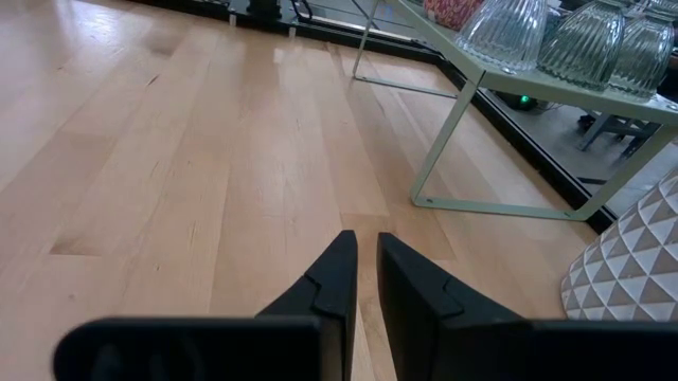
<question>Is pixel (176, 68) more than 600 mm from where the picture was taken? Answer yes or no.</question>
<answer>No.</answer>
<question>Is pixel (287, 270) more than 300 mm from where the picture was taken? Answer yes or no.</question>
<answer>No.</answer>
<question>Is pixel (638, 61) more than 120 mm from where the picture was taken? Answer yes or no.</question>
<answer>Yes.</answer>
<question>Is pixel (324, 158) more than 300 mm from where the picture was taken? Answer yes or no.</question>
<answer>Yes.</answer>
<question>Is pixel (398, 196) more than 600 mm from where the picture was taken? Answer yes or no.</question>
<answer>No.</answer>
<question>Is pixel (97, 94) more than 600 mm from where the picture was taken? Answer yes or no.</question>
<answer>No.</answer>
